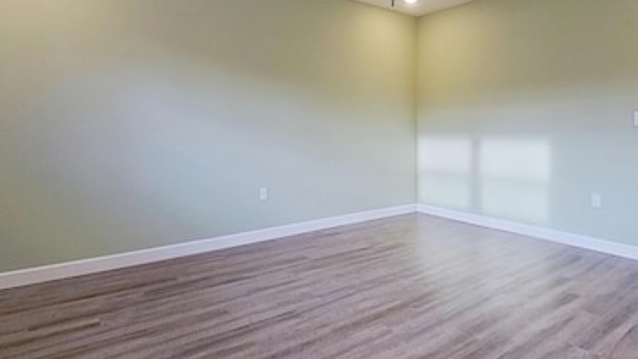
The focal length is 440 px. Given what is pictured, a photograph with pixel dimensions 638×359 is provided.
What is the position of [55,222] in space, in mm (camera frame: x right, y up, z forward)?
(-1888, -307, 3378)

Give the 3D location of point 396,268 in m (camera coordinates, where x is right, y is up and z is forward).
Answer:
(0.63, -0.70, 3.42)

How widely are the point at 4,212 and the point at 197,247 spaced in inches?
54.9

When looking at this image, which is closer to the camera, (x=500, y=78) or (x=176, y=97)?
(x=176, y=97)

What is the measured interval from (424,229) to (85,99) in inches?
133

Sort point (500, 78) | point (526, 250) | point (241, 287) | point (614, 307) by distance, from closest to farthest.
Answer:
point (614, 307), point (241, 287), point (526, 250), point (500, 78)

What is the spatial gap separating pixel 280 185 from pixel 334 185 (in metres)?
0.72

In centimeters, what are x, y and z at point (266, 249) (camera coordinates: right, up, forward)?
(-46, -64, 411)

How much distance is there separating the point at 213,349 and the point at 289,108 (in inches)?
108

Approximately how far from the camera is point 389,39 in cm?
529

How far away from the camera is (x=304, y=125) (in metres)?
4.64

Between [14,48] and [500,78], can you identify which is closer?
[14,48]

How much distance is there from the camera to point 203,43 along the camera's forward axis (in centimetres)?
391

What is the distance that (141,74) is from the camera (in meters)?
3.63

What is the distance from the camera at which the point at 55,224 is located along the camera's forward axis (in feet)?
11.1

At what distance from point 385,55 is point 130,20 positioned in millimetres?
2886

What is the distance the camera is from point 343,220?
5.02 metres

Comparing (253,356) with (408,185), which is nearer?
(253,356)

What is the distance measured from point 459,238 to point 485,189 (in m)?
0.85

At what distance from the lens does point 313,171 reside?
4.75 m

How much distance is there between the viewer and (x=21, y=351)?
2355 mm

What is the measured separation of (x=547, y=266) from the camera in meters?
3.34

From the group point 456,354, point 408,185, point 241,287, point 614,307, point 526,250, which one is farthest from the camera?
point 408,185
